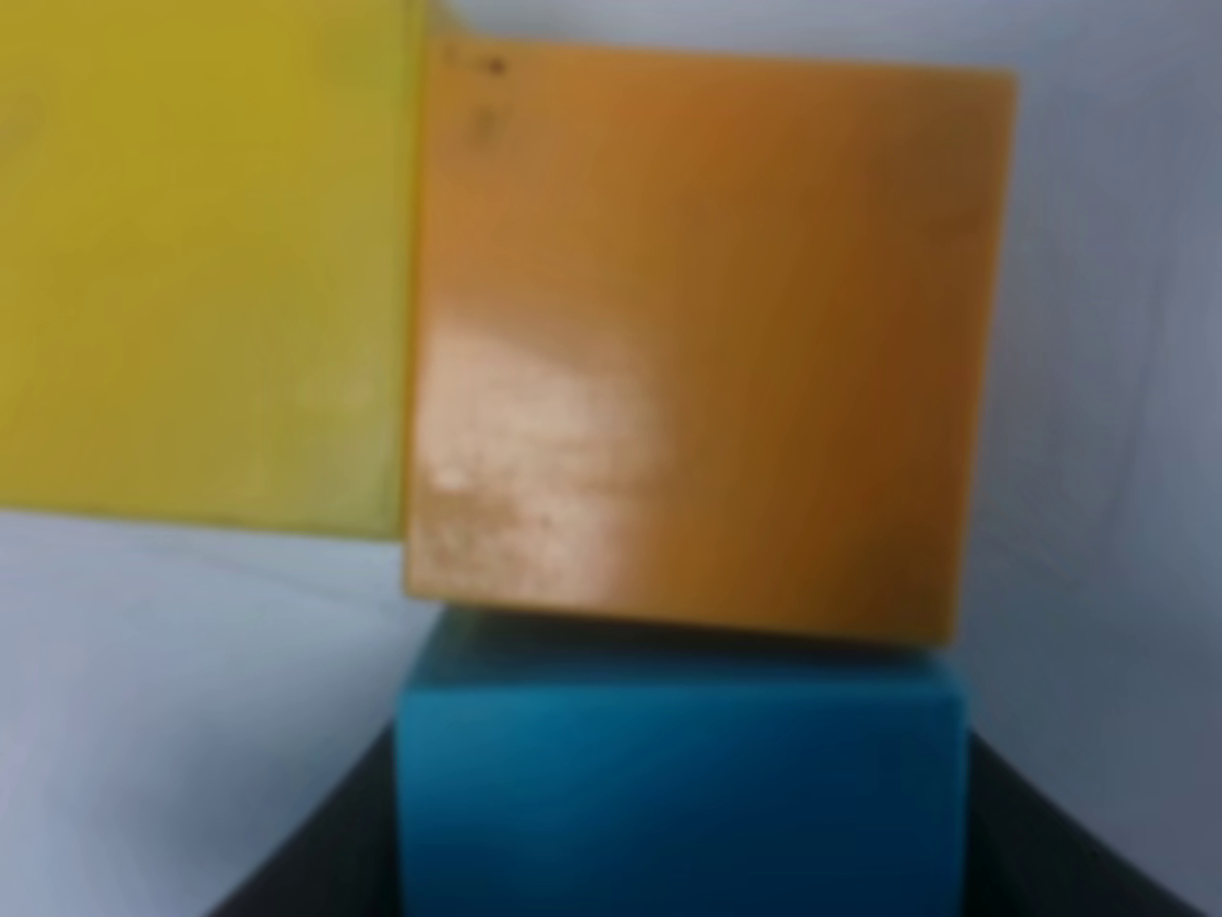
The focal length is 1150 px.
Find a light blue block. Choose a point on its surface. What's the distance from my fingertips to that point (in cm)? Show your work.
Where the fingertips would meet: at (651, 761), depth ≈ 12.0 cm
Light blue block: at (678, 784), depth ≈ 9.1 cm
Ahead = object depth − fingertip depth = 9.1 − 12.0 = -2.9 cm
Right of the fingertips ≈ 0.1 cm
Down from the fingertips ≈ -0.6 cm
Distance = √(ahead² + right² + down²) = √((-2.9)² + 0.1² + (-0.6)²) = 3.0 cm
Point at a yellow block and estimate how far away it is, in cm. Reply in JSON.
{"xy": [201, 258], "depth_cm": 9.1}
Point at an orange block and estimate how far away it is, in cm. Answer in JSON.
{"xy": [695, 342], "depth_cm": 9.0}
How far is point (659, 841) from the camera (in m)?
0.092
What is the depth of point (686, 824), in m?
0.092
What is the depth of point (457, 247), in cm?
9.0
